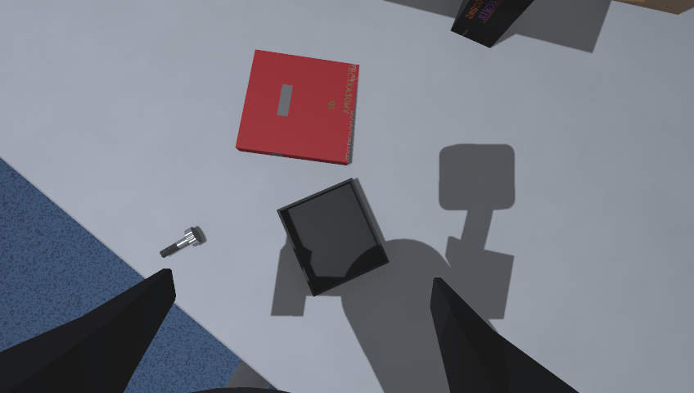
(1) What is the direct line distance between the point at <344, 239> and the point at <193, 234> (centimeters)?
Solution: 12 cm
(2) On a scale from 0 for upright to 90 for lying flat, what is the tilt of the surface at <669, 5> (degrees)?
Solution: 0°
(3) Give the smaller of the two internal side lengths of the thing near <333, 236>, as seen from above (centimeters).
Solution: 6 cm
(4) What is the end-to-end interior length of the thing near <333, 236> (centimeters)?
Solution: 7 cm
